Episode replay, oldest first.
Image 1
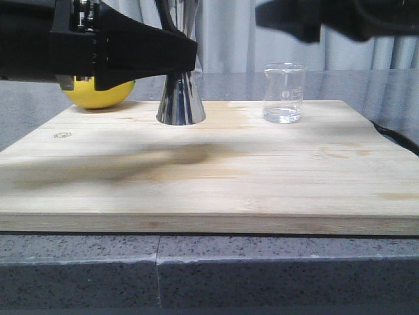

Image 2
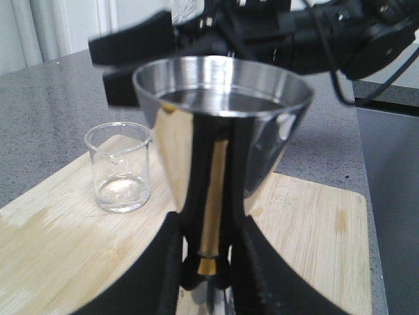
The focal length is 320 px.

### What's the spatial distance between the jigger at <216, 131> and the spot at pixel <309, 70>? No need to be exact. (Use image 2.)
~22 cm

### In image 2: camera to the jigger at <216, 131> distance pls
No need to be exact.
~7 cm

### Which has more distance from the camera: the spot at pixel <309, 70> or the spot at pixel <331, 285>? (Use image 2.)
the spot at pixel <309, 70>

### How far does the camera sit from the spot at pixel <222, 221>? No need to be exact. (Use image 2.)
~9 cm

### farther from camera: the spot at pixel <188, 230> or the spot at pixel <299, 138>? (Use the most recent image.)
the spot at pixel <299, 138>

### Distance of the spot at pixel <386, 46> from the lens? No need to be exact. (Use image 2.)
~27 cm

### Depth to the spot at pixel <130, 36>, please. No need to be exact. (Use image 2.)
~25 cm

